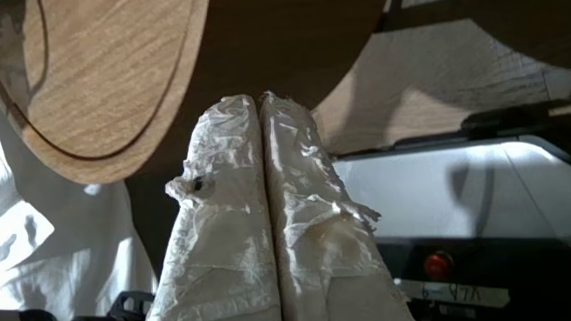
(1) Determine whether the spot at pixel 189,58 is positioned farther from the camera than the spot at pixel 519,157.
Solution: No
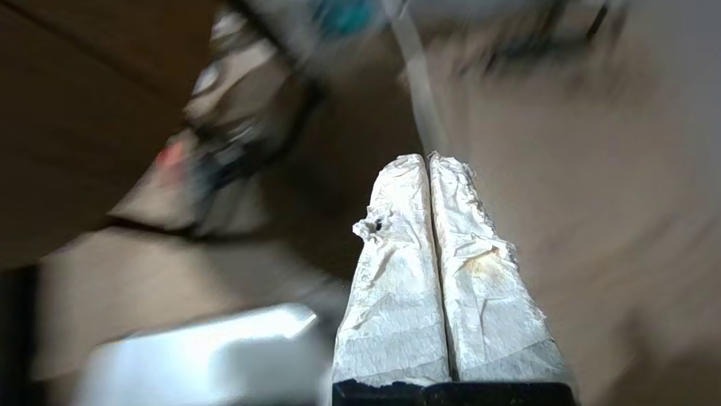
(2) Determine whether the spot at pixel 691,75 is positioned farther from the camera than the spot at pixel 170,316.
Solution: No
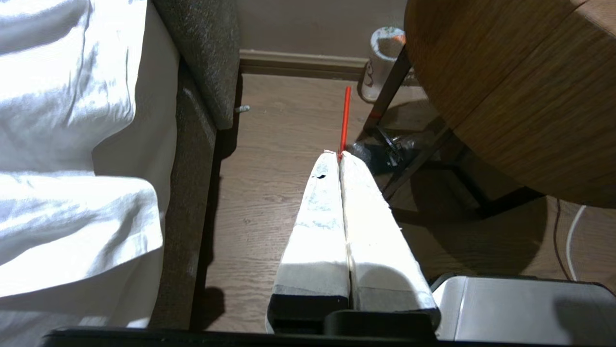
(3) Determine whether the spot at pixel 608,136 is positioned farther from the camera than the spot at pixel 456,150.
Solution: No
